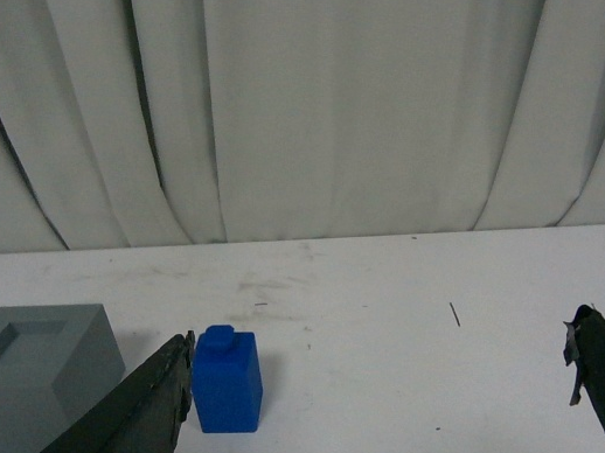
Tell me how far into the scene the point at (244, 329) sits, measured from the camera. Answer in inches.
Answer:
19.1 in
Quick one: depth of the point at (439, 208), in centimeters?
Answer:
59.9 cm
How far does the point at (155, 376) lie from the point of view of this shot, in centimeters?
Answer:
8.4 cm
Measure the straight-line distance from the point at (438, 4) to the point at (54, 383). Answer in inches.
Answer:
18.3 in
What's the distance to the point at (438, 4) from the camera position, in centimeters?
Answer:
44.8 cm
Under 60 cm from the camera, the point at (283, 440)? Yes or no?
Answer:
yes
